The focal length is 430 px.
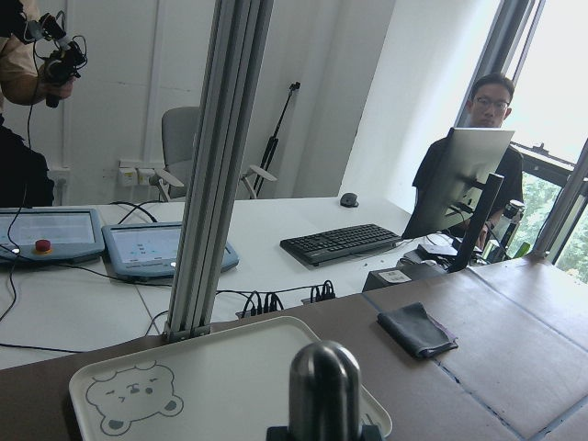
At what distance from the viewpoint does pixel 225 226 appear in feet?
2.028

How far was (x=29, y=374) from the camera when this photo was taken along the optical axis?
0.546 m

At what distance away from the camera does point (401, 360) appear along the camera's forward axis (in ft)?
2.475

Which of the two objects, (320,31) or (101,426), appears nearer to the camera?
(101,426)

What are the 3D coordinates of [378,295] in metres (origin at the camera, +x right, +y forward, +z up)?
(0.184, 0.941, -0.159)

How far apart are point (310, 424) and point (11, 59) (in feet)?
4.634

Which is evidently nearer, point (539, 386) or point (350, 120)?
point (539, 386)

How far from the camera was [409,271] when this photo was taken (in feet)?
3.816

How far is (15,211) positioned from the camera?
1.055 m

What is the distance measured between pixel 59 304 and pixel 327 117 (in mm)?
2074

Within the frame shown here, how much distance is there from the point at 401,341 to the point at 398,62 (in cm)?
202.5

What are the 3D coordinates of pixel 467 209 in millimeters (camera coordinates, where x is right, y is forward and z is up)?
(555, 1373, 45)

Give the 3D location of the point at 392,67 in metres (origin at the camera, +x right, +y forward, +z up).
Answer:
(0.557, 2.420, 0.881)

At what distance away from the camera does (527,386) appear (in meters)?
0.771

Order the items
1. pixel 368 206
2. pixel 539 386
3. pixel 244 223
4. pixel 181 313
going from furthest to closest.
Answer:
1. pixel 368 206
2. pixel 244 223
3. pixel 539 386
4. pixel 181 313

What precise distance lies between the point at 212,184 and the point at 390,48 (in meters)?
2.083

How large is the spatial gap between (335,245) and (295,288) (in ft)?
0.928

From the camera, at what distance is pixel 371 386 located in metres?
0.680

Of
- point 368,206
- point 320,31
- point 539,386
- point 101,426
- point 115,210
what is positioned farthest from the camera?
point 320,31

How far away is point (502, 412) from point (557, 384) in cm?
18.4

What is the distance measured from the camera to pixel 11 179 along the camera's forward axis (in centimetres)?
122.6

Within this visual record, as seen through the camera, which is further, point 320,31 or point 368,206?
point 320,31

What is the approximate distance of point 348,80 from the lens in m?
2.479
